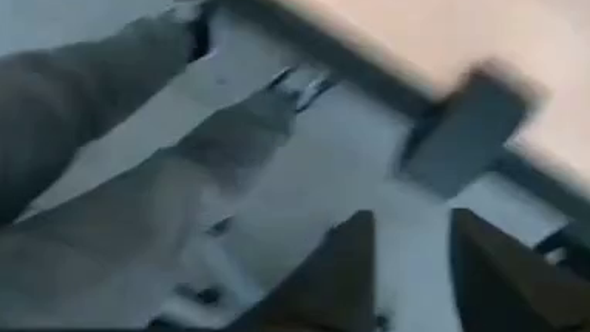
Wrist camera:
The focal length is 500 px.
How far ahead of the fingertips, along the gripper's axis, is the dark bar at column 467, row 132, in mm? 73 mm
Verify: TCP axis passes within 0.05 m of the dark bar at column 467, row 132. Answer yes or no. yes
